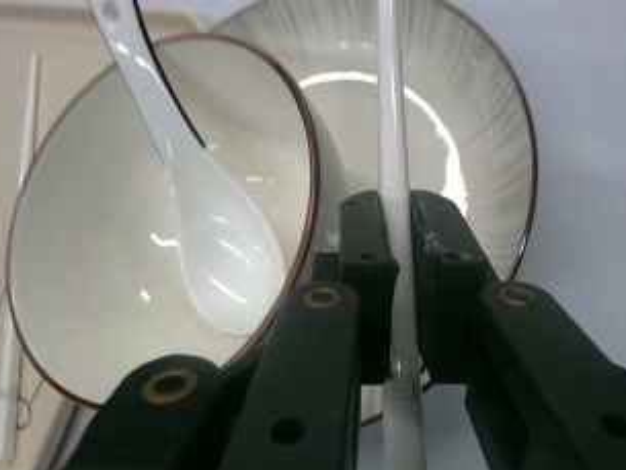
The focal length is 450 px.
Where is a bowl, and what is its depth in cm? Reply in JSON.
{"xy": [105, 312], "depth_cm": 15.6}
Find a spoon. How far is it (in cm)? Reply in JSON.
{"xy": [232, 261], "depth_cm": 16.3}
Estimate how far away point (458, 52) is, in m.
0.165
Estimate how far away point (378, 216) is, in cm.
9.9
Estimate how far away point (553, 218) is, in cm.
16.1
